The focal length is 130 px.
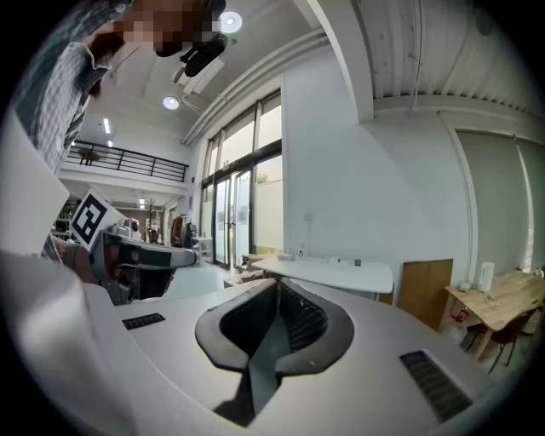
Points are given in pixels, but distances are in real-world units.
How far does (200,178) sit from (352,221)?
186.70 inches

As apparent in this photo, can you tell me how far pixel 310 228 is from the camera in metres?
1.564

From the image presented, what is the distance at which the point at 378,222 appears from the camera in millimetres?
1123

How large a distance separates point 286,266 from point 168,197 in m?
5.972

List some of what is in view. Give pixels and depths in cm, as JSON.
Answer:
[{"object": "white curved table", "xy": [333, 273], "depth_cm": 86.6}]

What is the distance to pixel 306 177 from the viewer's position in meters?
1.638

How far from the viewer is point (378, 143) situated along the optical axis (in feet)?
3.664

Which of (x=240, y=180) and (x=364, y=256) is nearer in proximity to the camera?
(x=364, y=256)

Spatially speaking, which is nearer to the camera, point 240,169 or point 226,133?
point 240,169

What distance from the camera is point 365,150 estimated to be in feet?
3.961

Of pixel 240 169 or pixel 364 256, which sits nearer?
pixel 364 256

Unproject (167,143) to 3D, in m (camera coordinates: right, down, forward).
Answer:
(-4.416, -2.973, 3.860)

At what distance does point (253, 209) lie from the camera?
256.1cm

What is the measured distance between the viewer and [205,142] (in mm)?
4220

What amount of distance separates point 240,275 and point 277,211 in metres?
1.237

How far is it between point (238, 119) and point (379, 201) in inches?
170.57

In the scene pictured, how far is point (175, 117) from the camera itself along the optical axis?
139.88 inches

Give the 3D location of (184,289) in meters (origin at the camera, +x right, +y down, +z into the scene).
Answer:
(-1.690, 1.338, 1.883)
